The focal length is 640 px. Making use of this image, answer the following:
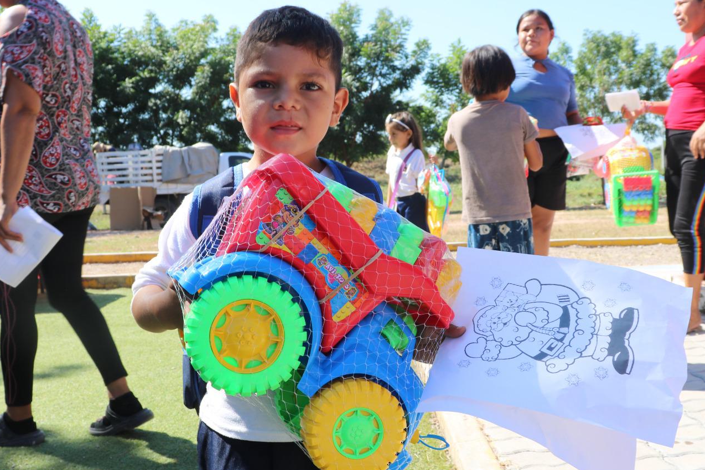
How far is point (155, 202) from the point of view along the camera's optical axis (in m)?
17.6

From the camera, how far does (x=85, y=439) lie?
9.72 feet

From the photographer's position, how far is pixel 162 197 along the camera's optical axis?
18.2 meters

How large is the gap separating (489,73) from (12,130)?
7.53ft

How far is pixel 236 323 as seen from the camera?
100cm

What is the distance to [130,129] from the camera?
25716mm

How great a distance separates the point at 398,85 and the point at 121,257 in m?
19.1

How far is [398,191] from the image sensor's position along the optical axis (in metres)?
6.99

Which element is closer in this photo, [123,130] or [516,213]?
[516,213]

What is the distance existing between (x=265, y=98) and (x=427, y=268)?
0.53 metres

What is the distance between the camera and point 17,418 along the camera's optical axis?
9.27 feet

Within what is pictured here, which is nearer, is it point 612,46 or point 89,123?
point 89,123

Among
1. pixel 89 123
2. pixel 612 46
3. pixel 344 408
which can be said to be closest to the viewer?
pixel 344 408

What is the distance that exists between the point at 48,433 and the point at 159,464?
700 millimetres

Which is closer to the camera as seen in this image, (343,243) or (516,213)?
(343,243)

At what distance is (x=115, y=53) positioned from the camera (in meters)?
26.7

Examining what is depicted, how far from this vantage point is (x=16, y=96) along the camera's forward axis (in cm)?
261

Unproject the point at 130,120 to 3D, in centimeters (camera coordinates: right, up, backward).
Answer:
(-897, 464, -2589)

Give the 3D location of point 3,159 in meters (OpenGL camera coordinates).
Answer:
(-1.42, 0.31, -2.61)

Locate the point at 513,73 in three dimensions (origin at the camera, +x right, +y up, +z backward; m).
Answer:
(0.87, 0.87, -3.45)

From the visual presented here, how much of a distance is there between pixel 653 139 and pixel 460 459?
31.7 meters

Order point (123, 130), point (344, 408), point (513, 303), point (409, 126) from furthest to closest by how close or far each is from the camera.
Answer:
point (123, 130) → point (409, 126) → point (513, 303) → point (344, 408)

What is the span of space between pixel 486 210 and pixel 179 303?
8.13ft
